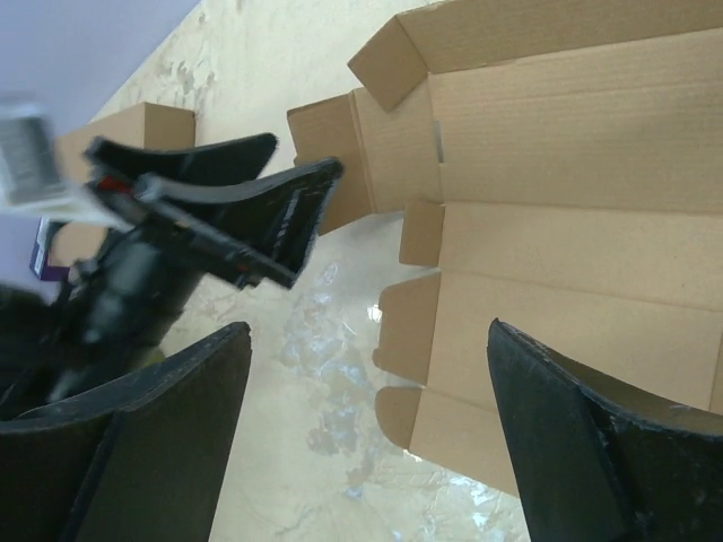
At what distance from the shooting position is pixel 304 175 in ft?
0.851

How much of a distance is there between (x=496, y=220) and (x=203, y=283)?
0.344 m

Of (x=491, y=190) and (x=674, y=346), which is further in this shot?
(x=491, y=190)

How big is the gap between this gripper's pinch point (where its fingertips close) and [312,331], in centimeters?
26.5

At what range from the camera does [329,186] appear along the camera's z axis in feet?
0.907

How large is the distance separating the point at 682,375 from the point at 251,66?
0.464 metres

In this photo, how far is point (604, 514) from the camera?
74 mm

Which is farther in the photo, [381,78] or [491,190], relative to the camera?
[491,190]

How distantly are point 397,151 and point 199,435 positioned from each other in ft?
0.816

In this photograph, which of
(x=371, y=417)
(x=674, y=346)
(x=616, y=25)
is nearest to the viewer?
(x=616, y=25)

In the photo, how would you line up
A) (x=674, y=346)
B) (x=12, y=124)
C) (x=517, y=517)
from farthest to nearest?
(x=517, y=517) → (x=674, y=346) → (x=12, y=124)

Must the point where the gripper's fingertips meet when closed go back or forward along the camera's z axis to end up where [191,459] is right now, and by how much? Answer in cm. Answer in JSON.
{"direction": "back", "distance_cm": 4.9}

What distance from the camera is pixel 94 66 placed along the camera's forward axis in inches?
23.61

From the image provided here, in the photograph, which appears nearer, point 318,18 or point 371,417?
point 371,417

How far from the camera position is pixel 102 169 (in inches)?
9.56

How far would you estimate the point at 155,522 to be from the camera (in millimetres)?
84

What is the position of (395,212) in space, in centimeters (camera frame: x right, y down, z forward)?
(2.0, -5.2, 35.7)

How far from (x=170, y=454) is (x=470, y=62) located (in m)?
0.262

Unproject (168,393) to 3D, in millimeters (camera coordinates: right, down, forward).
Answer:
(-41, 23, 89)

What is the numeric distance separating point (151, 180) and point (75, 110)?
63.4 centimetres

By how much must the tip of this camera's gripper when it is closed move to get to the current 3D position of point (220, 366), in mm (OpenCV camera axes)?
(-39, 6, -31)

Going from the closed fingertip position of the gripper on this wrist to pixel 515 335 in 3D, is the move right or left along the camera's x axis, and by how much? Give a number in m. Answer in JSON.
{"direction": "right", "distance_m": 0.042}

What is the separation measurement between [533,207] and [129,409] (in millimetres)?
272

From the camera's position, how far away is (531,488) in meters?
0.107

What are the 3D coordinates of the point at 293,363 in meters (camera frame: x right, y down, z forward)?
(-0.073, 0.080, 0.421)

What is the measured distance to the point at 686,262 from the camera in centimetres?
24.4

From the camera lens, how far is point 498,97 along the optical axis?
26.9cm
